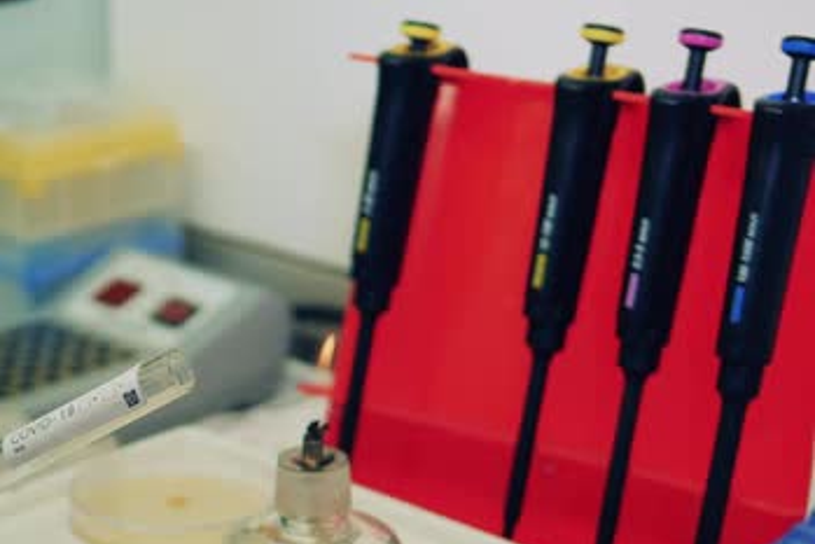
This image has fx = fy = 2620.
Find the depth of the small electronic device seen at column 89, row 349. about 1426 mm
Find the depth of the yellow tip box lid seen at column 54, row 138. about 1465 mm
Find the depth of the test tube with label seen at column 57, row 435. about 1029 mm
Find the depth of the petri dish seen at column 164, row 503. about 1207 mm
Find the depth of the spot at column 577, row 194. about 1158 mm
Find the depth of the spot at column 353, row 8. about 1405 mm
